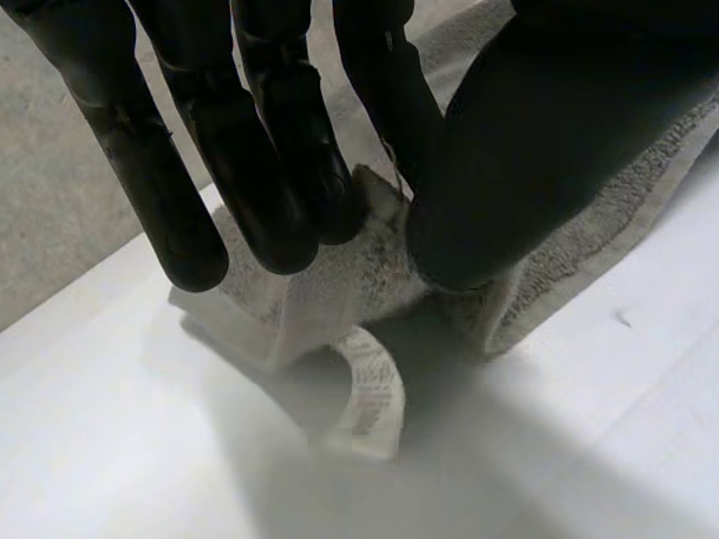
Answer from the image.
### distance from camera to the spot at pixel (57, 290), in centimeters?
About 57.1 centimeters

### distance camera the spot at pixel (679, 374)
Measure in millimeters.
About 151 millimeters

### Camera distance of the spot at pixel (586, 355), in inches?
About 6.7 inches

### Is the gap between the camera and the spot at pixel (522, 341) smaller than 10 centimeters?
No

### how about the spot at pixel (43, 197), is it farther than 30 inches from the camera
No

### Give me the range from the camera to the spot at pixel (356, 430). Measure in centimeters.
About 19.0 centimeters

